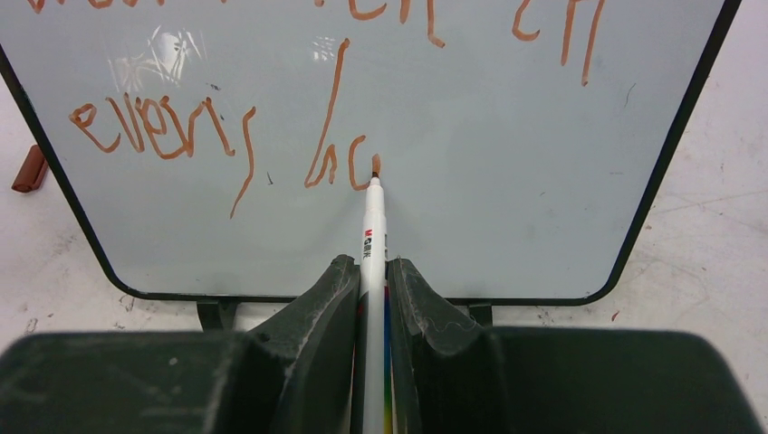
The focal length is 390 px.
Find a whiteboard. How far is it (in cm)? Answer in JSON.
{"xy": [507, 99], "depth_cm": 16.2}
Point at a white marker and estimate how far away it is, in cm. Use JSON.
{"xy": [371, 334], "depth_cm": 11.1}
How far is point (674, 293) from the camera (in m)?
0.26
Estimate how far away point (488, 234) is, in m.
0.20
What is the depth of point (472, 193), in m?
0.19
